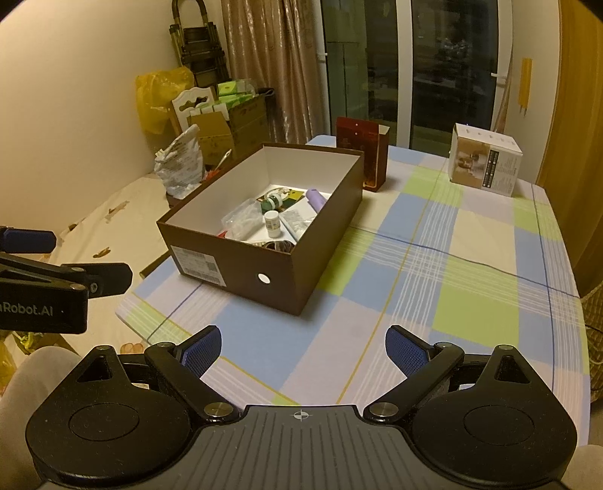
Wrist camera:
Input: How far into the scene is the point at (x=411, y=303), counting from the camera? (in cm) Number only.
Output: 37.8
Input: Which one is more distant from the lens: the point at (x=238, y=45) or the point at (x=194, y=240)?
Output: point at (x=238, y=45)
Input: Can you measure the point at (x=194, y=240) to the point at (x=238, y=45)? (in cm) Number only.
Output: 162.9
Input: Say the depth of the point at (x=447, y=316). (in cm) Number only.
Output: 35.1
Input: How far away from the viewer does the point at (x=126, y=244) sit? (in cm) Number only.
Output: 103.8
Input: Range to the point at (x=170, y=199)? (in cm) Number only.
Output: 119.6
